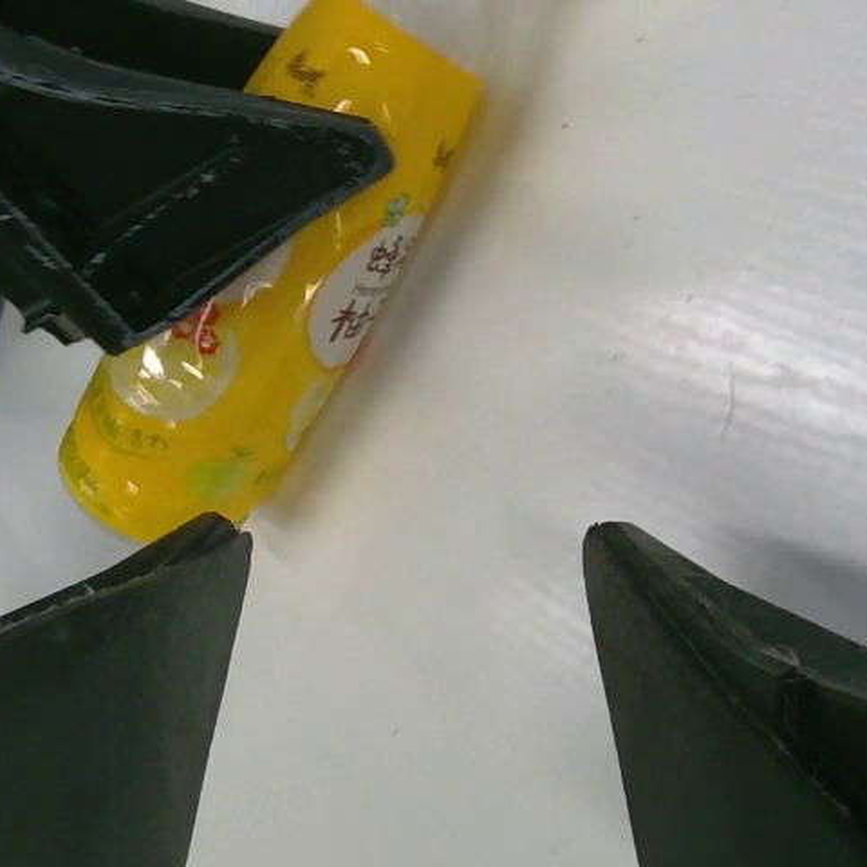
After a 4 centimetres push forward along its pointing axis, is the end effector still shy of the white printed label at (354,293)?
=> Yes.
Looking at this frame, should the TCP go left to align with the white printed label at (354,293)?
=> Yes.
